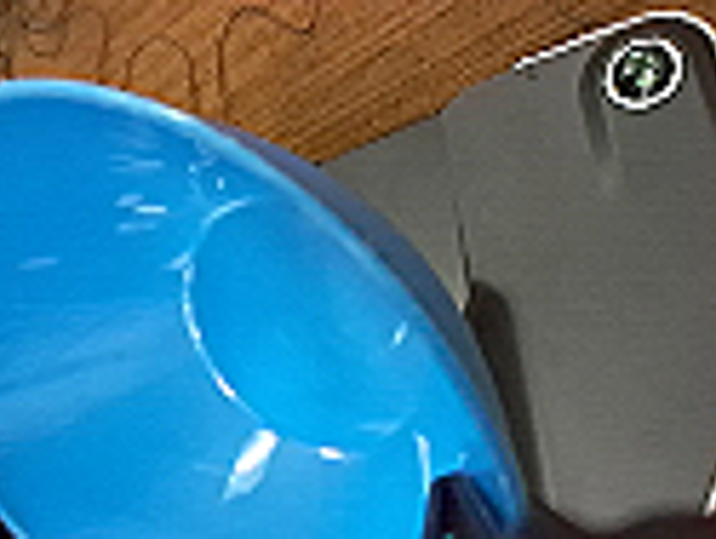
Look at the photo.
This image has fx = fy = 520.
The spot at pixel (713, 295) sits 35.5 cm from the camera.
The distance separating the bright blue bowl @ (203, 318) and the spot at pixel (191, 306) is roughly 0.6 cm.
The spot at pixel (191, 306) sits 18.4 cm from the camera.
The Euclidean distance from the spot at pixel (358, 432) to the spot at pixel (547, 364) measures 28.7 cm.
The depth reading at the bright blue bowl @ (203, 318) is 18.4 cm.
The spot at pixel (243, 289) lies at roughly 17.4 cm from the camera.
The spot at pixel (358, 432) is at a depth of 17.2 cm.
